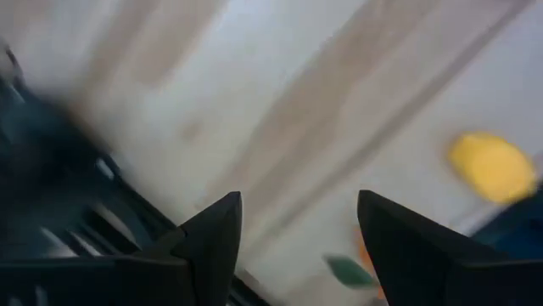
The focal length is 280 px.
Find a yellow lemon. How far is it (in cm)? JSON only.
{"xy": [493, 165], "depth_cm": 21.7}
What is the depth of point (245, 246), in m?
0.30
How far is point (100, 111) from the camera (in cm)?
27.7
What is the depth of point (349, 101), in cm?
25.3
